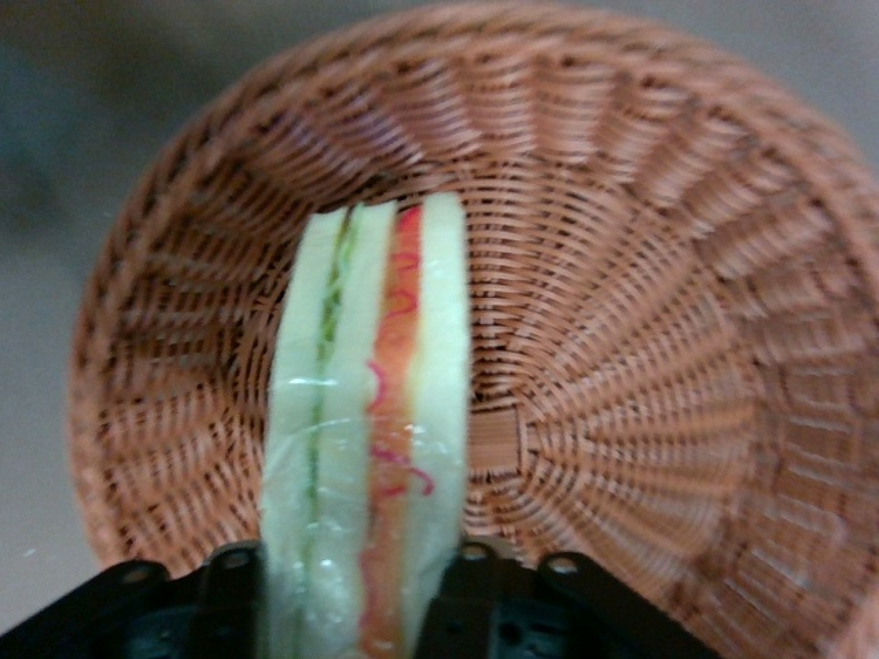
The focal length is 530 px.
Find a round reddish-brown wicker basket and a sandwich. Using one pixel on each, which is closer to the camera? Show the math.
Round reddish-brown wicker basket: at (646, 343), depth ≈ 20.4 cm
Sandwich: at (367, 440), depth ≈ 13.2 cm
Depths: 13.2 < 20.4
Closer: sandwich
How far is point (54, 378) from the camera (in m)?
0.238
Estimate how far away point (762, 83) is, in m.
0.150
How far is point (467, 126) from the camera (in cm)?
18.3
